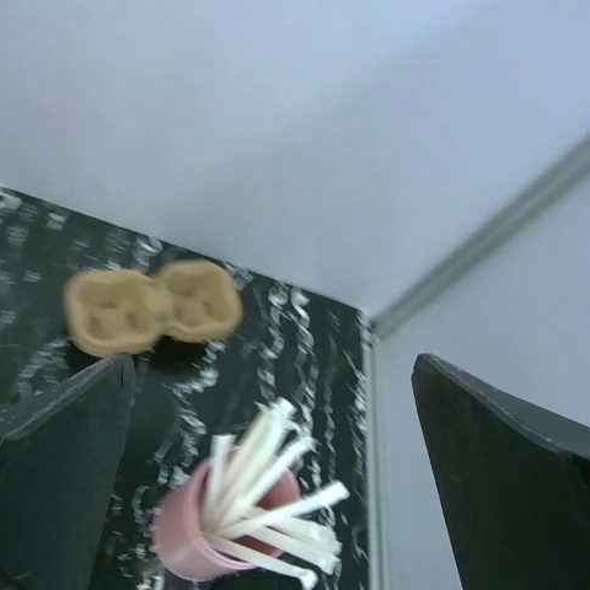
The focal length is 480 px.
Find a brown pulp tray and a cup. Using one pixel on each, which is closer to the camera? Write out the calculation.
Brown pulp tray: at (121, 310), depth ≈ 62.8 cm
Cup: at (181, 546), depth ≈ 45.3 cm
Compare the depths: 45.3 < 62.8
Answer: cup
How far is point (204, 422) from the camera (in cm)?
62.5
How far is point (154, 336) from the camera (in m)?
0.59
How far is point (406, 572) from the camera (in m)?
0.62
